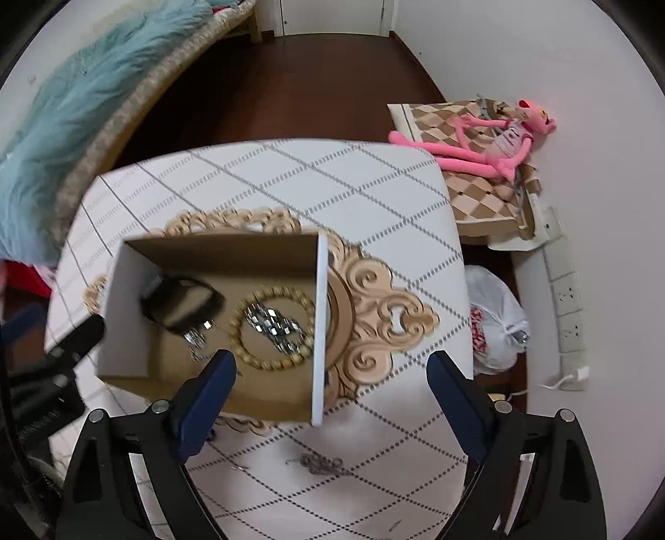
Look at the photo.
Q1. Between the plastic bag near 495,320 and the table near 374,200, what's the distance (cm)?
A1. About 43.2cm.

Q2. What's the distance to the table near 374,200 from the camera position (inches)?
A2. About 10.0in.

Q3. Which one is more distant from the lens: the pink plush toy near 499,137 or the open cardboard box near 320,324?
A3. The pink plush toy.

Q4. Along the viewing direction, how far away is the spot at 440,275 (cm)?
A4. About 23.0cm.

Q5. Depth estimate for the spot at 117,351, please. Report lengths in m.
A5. About 0.154m.

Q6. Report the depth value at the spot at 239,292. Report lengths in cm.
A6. About 22.0cm.

